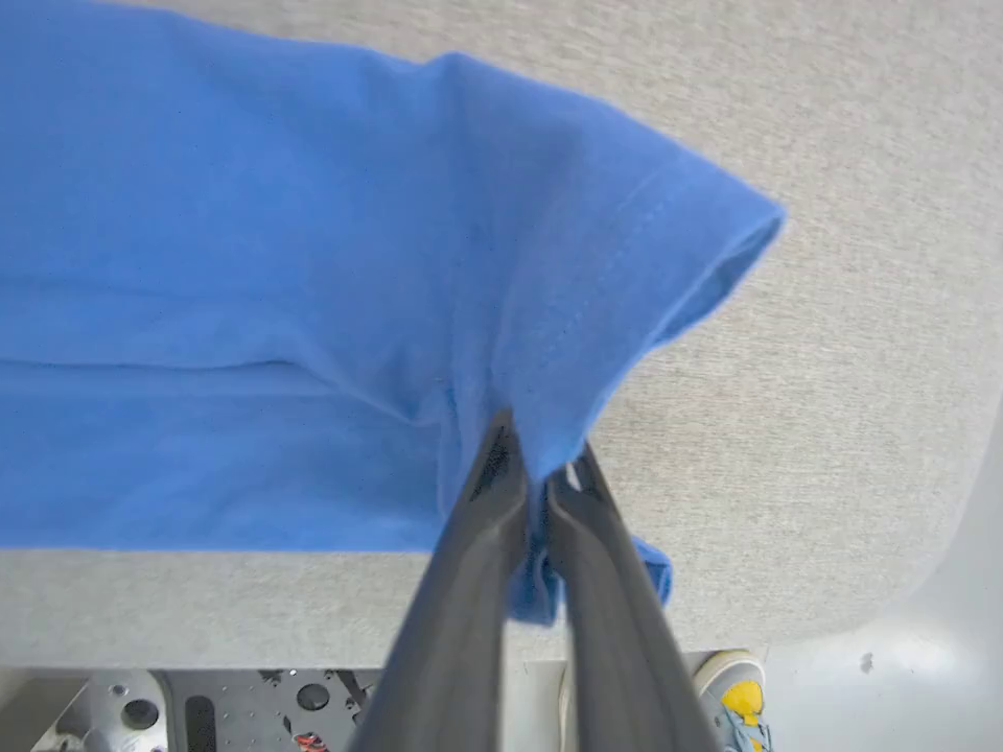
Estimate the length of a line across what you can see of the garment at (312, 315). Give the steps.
Real size ~ 14.4 cm
Endpoints: (311, 551), (315, 43)
Size in the image = sqrt((315 - 311)**2 + (551 - 43)**2) = 508 px
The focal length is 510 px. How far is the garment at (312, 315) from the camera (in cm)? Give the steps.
Distance from the camera = focal length * real size / size in the image = 510 * 14.4 / 508 = 14.5 cm
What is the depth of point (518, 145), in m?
0.120
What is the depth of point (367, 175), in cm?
13.7
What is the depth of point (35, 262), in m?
0.125
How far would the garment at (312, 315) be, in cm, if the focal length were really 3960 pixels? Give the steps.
Distance from the camera = focal length * real size / size in the image = 3960 * 14.4 / 508 = 112.3 cm
